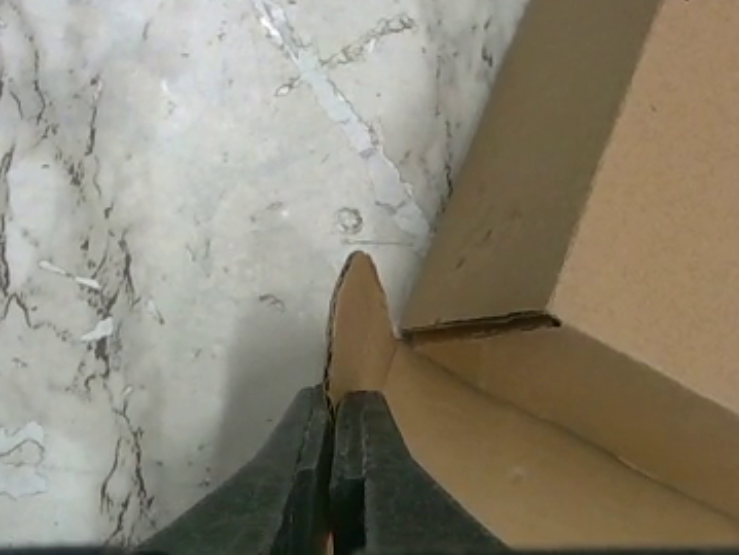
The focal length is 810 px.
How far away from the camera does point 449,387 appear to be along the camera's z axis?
0.564 feet

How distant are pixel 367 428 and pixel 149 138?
8.4 centimetres

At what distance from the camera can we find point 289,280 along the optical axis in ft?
0.573

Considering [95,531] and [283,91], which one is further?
[283,91]

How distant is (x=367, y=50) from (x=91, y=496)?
0.113m

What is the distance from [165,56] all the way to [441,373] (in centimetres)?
8.8

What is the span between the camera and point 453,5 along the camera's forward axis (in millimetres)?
196

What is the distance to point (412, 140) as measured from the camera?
0.188 metres

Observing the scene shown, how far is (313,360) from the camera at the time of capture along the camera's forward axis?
0.572 feet

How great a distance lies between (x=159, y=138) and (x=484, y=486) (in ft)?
0.326

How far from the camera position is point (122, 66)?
0.168 m

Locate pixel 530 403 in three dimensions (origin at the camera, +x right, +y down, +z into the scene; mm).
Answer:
(33, 26, 167)

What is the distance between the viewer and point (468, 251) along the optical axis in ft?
0.523

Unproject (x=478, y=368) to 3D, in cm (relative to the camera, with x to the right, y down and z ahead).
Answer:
(2.2, 1.8, 16.1)

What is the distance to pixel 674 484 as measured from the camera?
17.7 centimetres

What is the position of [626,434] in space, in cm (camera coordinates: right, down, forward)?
(5.1, 3.1, 15.9)

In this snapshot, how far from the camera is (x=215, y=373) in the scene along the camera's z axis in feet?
0.548

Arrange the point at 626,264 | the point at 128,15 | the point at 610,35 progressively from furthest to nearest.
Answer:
the point at 128,15
the point at 610,35
the point at 626,264

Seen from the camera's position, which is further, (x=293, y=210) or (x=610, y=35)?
(x=293, y=210)

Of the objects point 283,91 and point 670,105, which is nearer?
point 670,105

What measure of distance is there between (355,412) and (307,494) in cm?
3.3

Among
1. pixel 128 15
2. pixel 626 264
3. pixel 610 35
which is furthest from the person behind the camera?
pixel 128 15

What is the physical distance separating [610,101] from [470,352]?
0.052m
